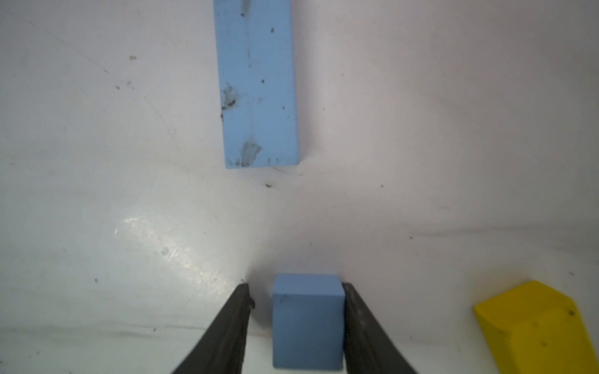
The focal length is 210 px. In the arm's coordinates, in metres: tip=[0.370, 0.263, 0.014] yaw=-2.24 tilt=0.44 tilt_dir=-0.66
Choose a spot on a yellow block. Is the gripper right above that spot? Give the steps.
Yellow block: pixel (531, 321)
Spot straight below the gripper: (293, 299)
Gap right in the picture ≈ 0.097 m
Gap up in the picture ≈ -0.003 m
Picture right, in the arm's axes = (cos(yaw), sin(yaw)) = (cos(-2.24), sin(-2.24)) = (-0.620, -0.784)
Picture up, in the arm's axes = (-sin(yaw), cos(yaw)) = (0.784, -0.620)
Move = gap right × picture right + gap up × picture up = 0.097 × (-0.620, -0.784) + (-0.003) × (0.784, -0.620) = (-0.062, -0.074) m
Goal = tip + move = (0.370, 0.263) + (-0.062, -0.074) = (0.308, 0.189) m
Distance to move = √((-0.062)² + (-0.074)²) = 0.097 m
Lined up (within 0.02 m)? 0.097 ≥ 0.02, so no
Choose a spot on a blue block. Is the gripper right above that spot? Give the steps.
Blue block: pixel (254, 48)
Spot straight below the gripper: (293, 299)
Gap right in the picture ≈ -0.014 m
Gap up in the picture ≈ 0.097 m
Picture right, in the arm's axes = (cos(yaw), sin(yaw)) = (cos(-2.24), sin(-2.24)) = (-0.620, -0.784)
Picture up, in the arm's axes = (-sin(yaw), cos(yaw)) = (0.784, -0.620)
Move = gap right × picture right + gap up × picture up = -0.014 × (-0.620, -0.784) + 0.097 × (0.784, -0.620) = (0.085, -0.049) m
Goal = tip + move = (0.370, 0.263) + (0.085, -0.049) = (0.455, 0.214) m
Distance to move = √(0.085² + (-0.049)²) = 0.098 m
Lined up (within 0.02 m)? 0.098 ≥ 0.02, so no
